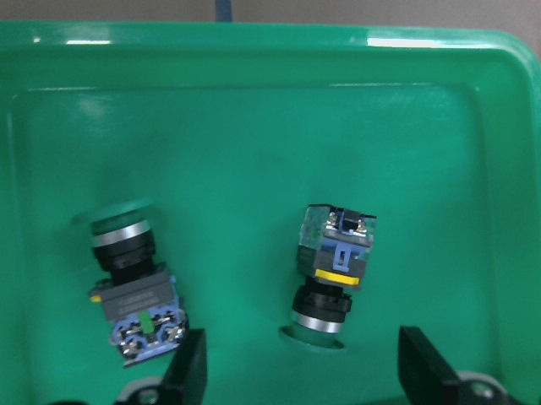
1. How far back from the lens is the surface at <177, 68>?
20.3 centimetres
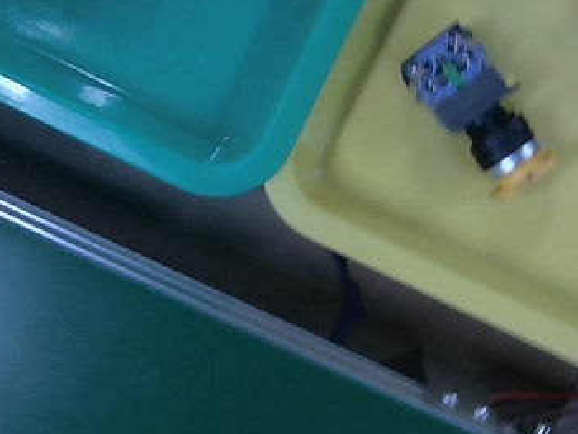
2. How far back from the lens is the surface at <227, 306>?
32.6 centimetres
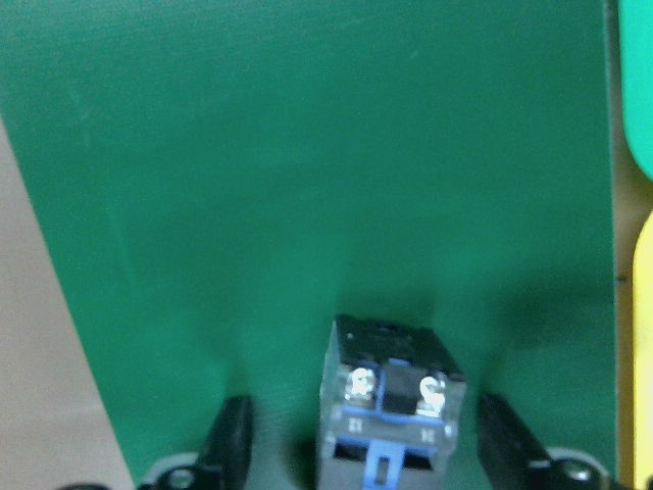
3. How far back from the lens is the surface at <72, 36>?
10.7 centimetres
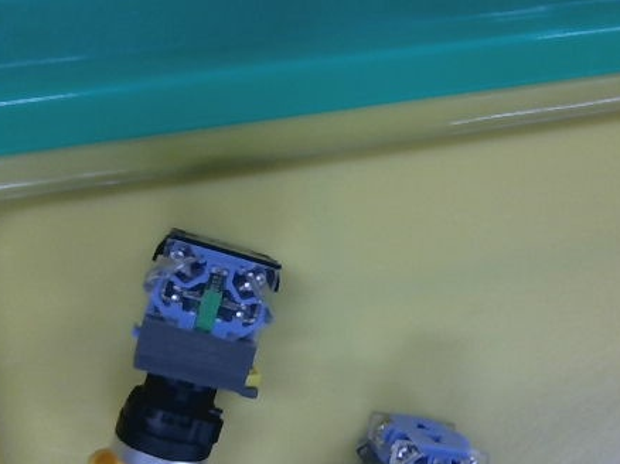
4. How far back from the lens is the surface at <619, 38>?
19.4 centimetres
